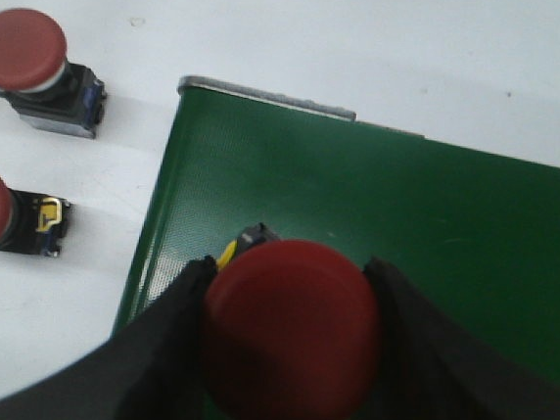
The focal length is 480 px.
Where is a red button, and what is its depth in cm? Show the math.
Location: (21, 41)
Edge pixels: (20, 9), (20, 89)
Apparent size = 89 - 9 = 80 px
True size ≈ 3.5 cm
Distance from the camera = focal length · true size / apparent size = 480 · 3.5 / 80 = 21.0 cm
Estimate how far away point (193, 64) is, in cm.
28.8
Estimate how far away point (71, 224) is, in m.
0.26
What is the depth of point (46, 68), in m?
0.20
